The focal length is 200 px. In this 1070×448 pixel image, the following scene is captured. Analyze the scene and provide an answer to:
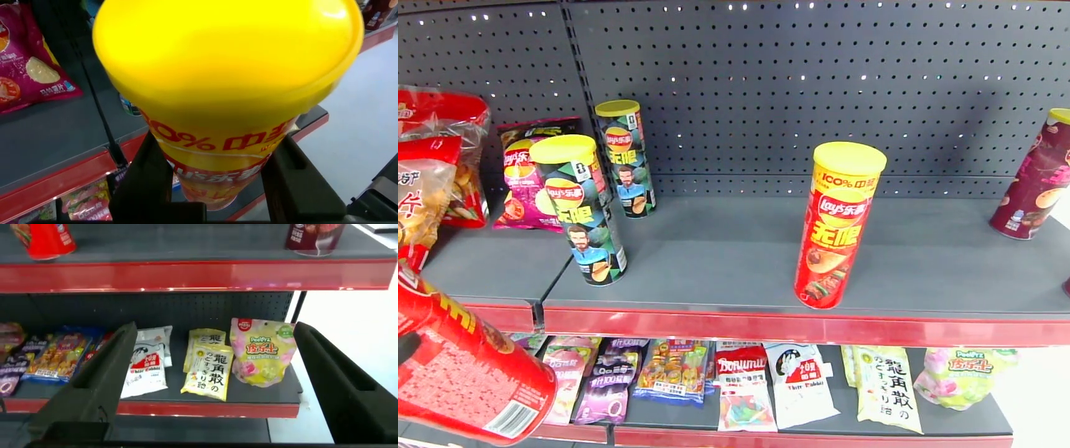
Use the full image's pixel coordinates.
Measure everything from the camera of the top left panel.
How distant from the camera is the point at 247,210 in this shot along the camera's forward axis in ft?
3.538

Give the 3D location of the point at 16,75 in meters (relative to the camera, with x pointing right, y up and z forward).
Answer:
(-0.308, 0.069, 0.335)

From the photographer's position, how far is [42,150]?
306 mm

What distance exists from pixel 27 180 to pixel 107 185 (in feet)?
1.380

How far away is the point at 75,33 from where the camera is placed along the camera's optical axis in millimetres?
456

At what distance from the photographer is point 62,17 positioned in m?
0.426

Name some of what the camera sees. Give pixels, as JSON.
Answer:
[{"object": "yellow-lidded red can", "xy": [228, 94]}]

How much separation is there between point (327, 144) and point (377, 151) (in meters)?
0.379

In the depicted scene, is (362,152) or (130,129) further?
(362,152)

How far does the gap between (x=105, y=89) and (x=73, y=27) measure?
0.581ft

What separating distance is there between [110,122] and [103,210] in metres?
0.393

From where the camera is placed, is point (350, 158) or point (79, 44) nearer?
point (79, 44)

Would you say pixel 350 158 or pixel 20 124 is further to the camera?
pixel 350 158

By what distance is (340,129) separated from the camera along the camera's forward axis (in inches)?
61.98

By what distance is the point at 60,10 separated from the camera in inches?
16.39

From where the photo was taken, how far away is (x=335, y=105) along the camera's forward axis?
1.730m

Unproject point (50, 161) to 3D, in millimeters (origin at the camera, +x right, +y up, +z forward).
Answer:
(-218, -66, 292)

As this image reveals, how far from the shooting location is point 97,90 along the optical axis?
0.401 metres
